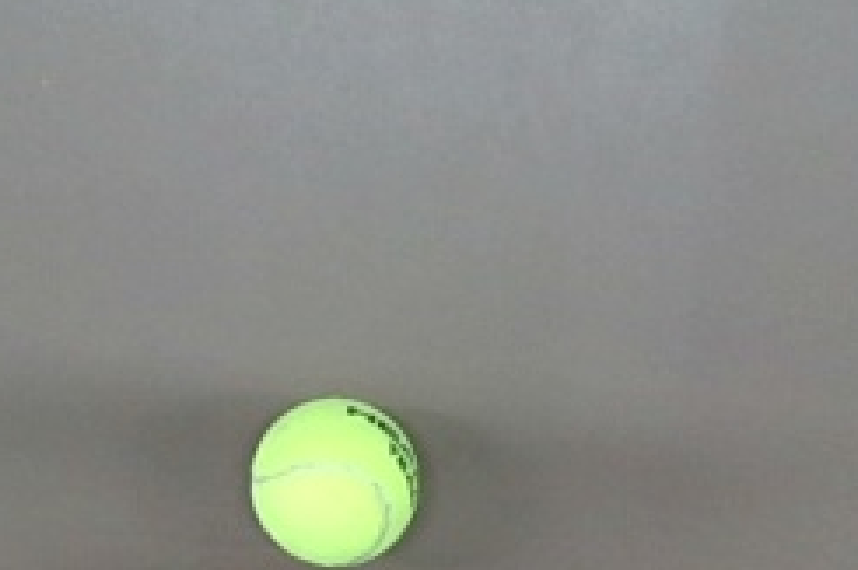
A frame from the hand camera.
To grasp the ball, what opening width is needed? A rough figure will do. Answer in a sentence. The real width of the ball is roughly 6 centimeters.
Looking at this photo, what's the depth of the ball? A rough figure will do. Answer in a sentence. The scene depth at the ball is 49 centimeters.
